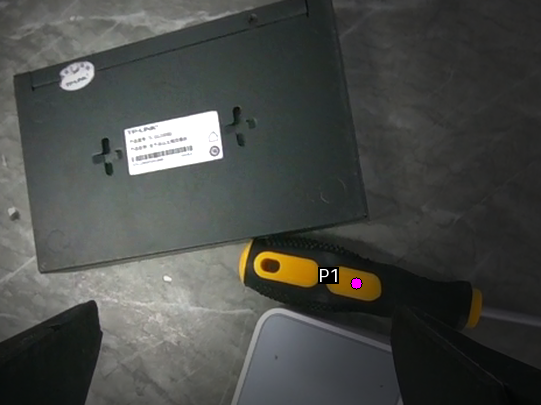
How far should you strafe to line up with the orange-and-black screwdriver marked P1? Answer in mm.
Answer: 43 millimeters right
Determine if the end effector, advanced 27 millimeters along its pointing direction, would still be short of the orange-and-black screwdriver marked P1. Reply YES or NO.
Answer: YES
